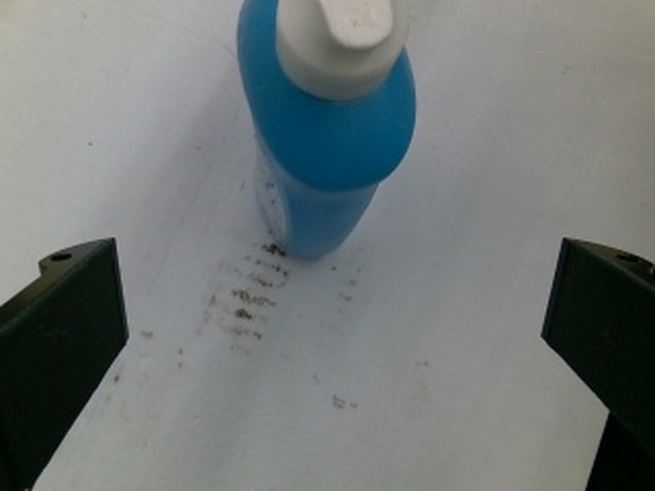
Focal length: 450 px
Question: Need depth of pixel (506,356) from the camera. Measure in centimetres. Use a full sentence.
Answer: Measured from the camera, pixel (506,356) is 29.4 cm away.

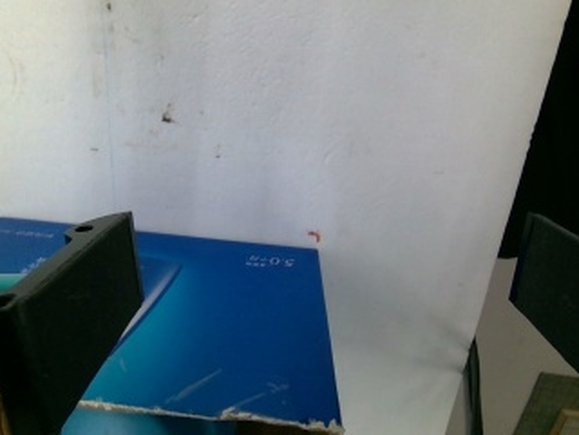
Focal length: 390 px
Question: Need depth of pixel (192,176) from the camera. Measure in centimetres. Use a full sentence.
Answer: Measured from the camera, pixel (192,176) is 28.4 cm away.

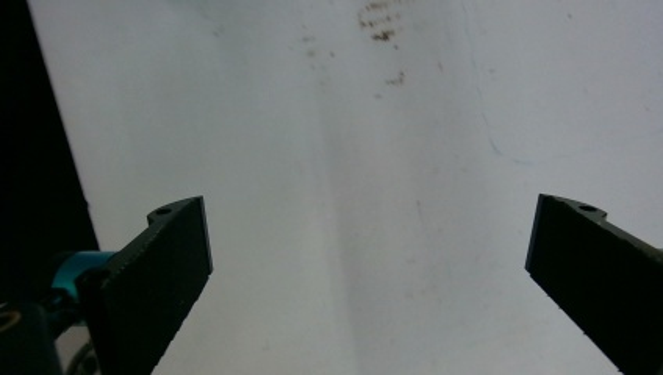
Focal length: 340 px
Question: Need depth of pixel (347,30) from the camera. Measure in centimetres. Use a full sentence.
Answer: Measured from the camera, pixel (347,30) is 24.4 cm away.

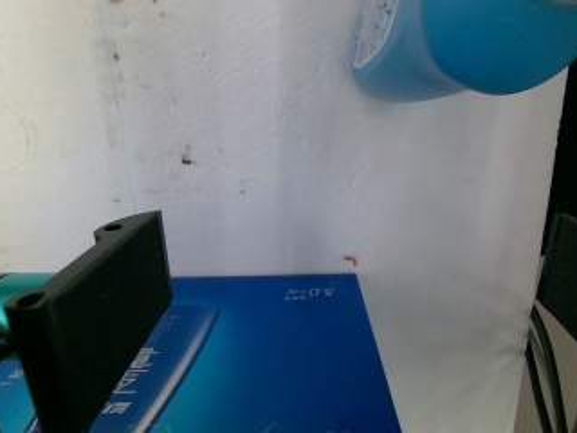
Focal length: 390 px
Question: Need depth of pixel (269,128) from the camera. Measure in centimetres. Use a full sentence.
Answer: Measured from the camera, pixel (269,128) is 26.2 cm away.

